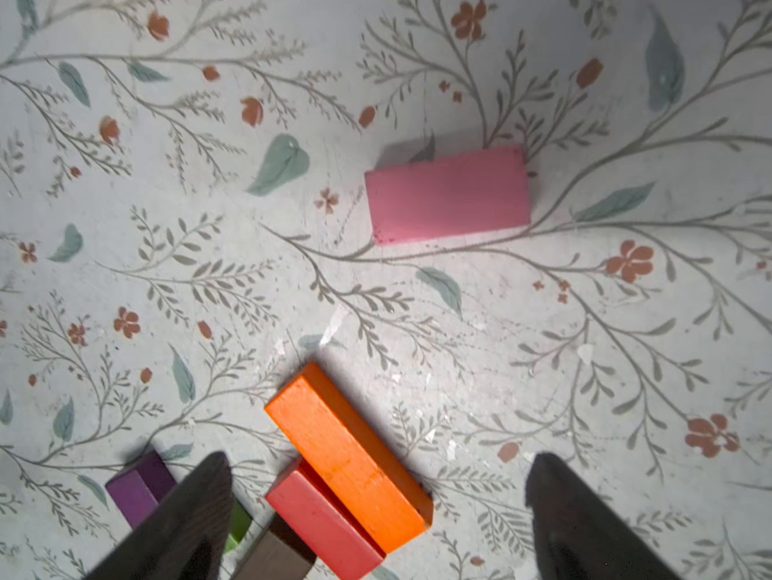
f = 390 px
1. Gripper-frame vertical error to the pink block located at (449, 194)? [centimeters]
4.1 up
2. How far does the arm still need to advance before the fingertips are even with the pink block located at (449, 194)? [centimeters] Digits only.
7.8
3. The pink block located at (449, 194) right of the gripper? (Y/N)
Y.
